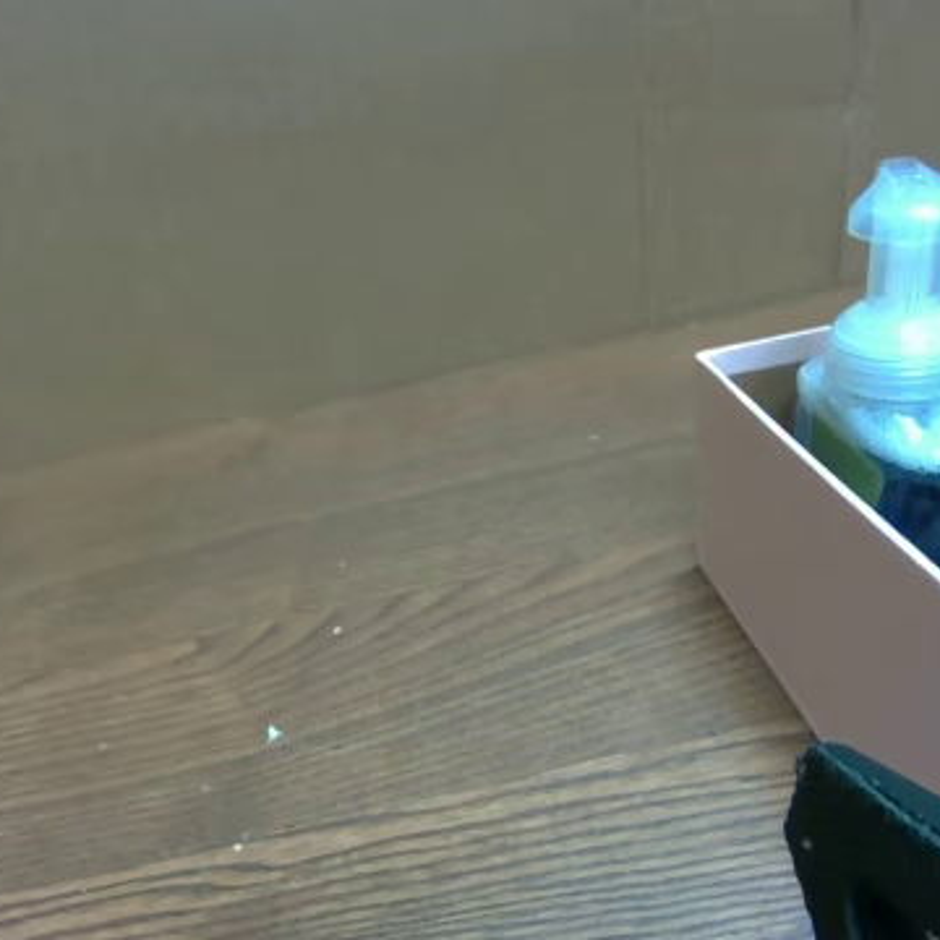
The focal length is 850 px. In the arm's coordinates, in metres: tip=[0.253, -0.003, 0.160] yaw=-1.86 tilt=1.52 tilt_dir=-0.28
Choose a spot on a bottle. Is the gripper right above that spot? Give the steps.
Bottle: at (904, 366)
Where the gripper would land: below the image
Offset right in the image: about 0.155 m
Offset up in the image: about 0.177 m
Image right, in the arm's axes = (cos(yaw), sin(yaw)) = (cos(-1.86), sin(-1.86)) = (-0.285, -0.958)
Image up, in the arm's axes = (-sin(yaw), cos(yaw)) = (0.958, -0.285)
Move = offset right * image right + offset up * image up = 0.155 * (-0.285, -0.958) + 0.177 * (0.958, -0.285) = (0.125, -0.199) m
Target = tip + move = (0.253, -0.003) + (0.125, -0.199) = (0.378, -0.202) m
Length of the move = sqrt(0.125^2 + (-0.199)^2) = 0.235 m
Lined up (within 0.02 m)? 0.235 >= 0.02, so no
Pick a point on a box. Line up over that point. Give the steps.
Box: at (852, 565)
Where the gripper would land: below the image
Offset right in the image: about 0.122 m
Offset up in the image: about 0.133 m
Image right, in the arm's axes = (cos(yaw), sin(yaw)) = (cos(-1.86), sin(-1.86)) = (-0.285, -0.958)
Image up, in the arm's axes = (-sin(yaw), cos(yaw)) = (0.958, -0.285)
Move = offset right * image right + offset up * image up = 0.122 * (-0.285, -0.958) + 0.133 * (0.958, -0.285) = (0.093, -0.155) m
Target = tip + move = (0.253, -0.003) + (0.093, -0.155) = (0.346, -0.158) m
Length of the move = sqrt(0.093^2 + (-0.155)^2) = 0.181 m
Already lined up (within 0.02 m)? 0.181 >= 0.02, so no
